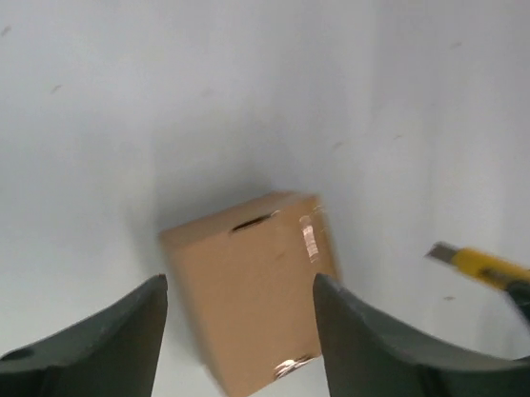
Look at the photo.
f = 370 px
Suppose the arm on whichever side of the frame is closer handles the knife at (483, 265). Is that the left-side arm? no
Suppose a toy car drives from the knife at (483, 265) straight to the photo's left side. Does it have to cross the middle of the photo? yes
